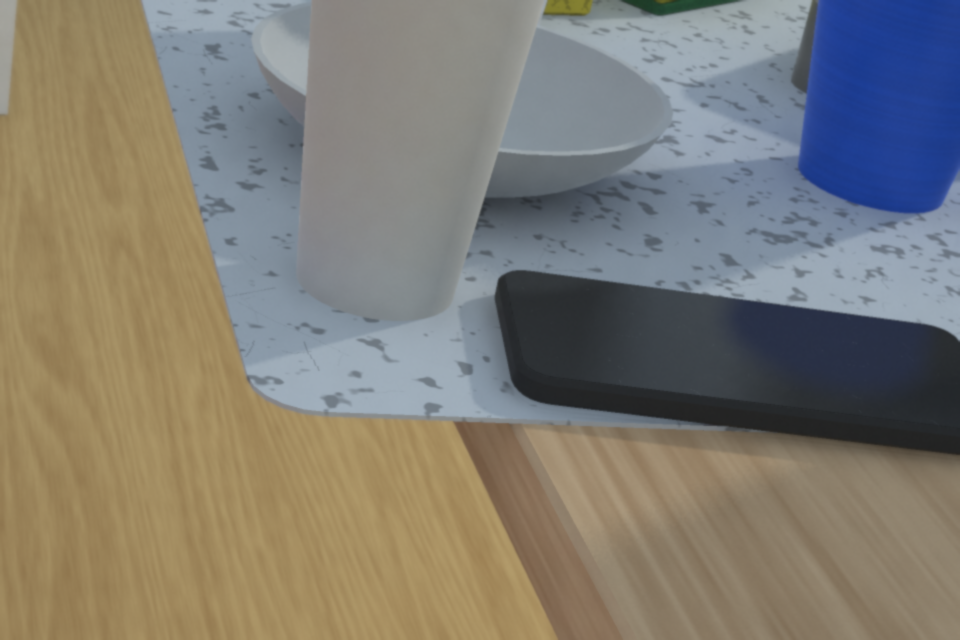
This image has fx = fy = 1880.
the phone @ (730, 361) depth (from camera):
529 millimetres
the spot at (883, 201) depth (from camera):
683 millimetres
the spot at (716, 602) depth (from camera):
435 millimetres
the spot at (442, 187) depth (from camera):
511 millimetres
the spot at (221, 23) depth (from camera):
735 millimetres
